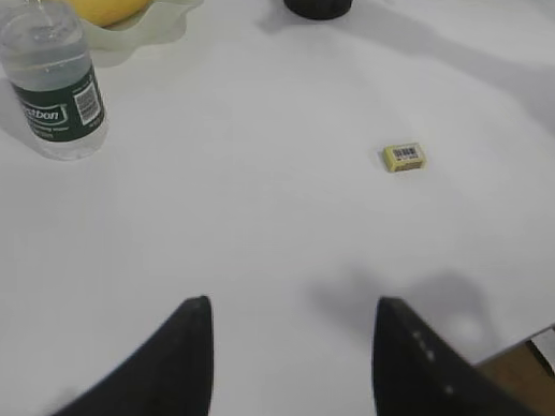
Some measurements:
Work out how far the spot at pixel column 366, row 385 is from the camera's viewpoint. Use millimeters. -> 341 mm.
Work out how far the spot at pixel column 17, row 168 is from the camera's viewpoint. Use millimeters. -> 420 mm.
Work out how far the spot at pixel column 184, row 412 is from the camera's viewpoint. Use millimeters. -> 94 mm.
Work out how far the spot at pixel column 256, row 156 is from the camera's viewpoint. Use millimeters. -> 446 mm.
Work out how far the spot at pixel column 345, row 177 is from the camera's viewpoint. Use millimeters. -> 440 mm.
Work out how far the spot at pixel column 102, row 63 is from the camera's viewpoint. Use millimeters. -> 497 mm.
